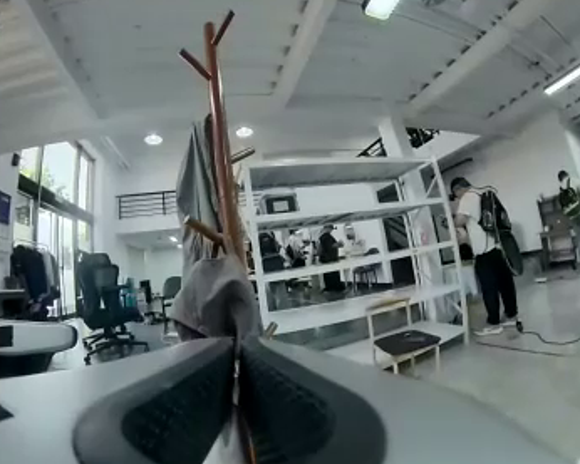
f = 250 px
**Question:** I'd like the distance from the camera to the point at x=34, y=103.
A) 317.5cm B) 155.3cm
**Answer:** B

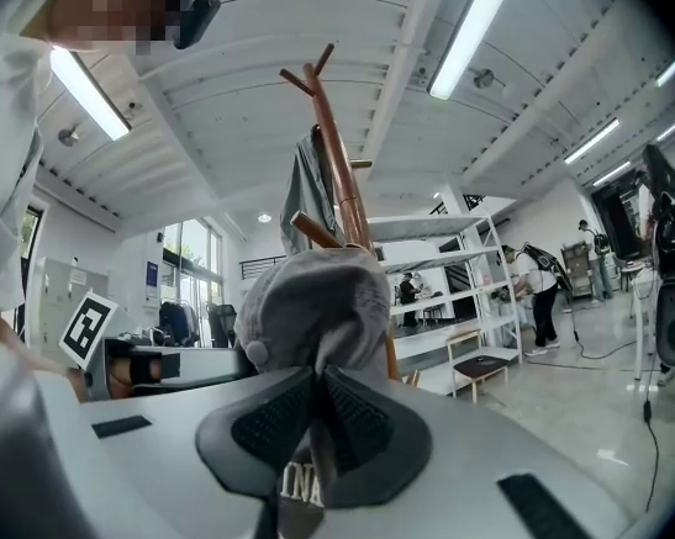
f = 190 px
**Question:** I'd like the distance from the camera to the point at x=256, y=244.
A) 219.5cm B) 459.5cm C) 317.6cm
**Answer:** B

